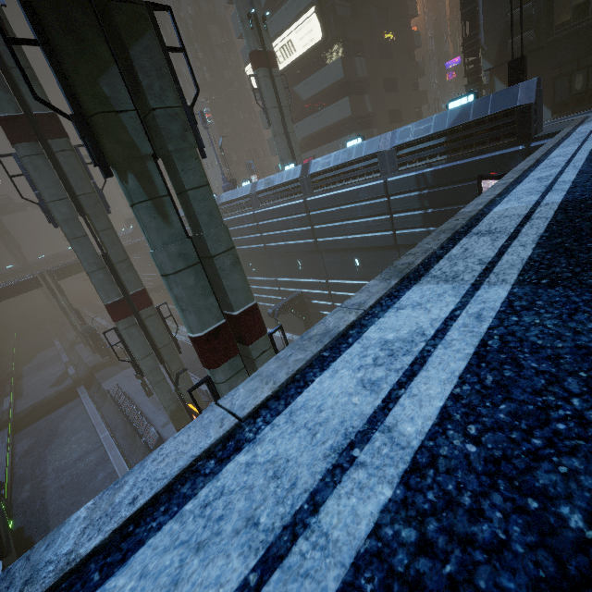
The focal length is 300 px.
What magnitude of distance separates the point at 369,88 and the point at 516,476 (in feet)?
115

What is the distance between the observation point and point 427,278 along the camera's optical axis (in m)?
2.63

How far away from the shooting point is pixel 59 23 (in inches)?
220

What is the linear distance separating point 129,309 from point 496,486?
1829 cm

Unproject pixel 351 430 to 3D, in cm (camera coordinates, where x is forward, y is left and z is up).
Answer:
(134, -25, -61)

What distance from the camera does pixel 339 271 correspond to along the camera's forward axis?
21.0 meters

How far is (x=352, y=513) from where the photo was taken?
1020 millimetres

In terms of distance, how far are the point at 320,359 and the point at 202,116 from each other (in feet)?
97.9

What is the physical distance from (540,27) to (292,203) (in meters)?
17.1

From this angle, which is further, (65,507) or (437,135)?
(65,507)

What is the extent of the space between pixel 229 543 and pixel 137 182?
24.4 feet

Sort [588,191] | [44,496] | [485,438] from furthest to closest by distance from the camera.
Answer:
1. [44,496]
2. [588,191]
3. [485,438]

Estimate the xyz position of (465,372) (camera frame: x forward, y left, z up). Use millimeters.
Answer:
(1459, -837, -376)

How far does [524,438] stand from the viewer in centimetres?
108

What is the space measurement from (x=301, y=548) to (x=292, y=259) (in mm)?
23233

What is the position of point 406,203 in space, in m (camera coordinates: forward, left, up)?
(15.34, -5.73, 4.77)

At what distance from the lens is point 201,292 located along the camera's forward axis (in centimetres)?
786

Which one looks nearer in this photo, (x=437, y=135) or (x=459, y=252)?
(x=459, y=252)

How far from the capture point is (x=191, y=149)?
24.5ft

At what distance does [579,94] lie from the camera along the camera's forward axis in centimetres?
1823

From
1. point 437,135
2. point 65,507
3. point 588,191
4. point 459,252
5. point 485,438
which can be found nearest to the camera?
point 485,438

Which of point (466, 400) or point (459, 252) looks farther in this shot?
point (459, 252)

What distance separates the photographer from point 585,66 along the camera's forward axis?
17547mm
